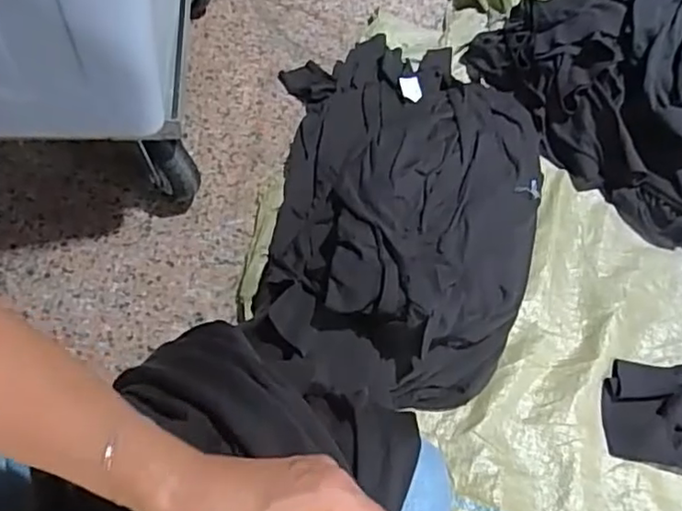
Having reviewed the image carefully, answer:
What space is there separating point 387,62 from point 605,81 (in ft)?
1.334

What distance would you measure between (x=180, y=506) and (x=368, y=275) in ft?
1.890

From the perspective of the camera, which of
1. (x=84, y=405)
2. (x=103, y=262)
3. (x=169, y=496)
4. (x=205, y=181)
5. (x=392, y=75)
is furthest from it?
(x=392, y=75)

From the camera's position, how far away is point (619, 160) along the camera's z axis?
1094 mm

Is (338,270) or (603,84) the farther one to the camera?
(603,84)

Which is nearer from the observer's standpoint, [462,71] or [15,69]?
[15,69]

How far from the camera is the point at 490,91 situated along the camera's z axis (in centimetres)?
118.6

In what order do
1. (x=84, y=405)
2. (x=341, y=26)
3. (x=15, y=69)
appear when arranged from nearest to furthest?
1. (x=84, y=405)
2. (x=15, y=69)
3. (x=341, y=26)

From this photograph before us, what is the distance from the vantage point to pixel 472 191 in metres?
1.003

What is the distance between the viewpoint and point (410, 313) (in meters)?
0.827

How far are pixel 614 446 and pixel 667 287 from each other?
11.74 inches

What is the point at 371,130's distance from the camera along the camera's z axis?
1.053 m

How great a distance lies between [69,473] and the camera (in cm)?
33.1

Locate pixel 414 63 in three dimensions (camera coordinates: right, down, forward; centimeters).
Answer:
(15.2, -39.4, 126.1)

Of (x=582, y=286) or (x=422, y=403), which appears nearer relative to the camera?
(x=422, y=403)

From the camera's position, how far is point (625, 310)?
97.9 cm

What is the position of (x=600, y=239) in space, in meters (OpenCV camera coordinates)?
(0.452, -0.028, 1.067)

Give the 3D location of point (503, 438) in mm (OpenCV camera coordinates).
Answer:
(229, 259, 865)

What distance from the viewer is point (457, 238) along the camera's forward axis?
963 mm

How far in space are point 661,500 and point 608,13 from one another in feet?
2.711

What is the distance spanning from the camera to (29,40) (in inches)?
27.64

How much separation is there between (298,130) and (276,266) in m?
0.349

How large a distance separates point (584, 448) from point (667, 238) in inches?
16.75
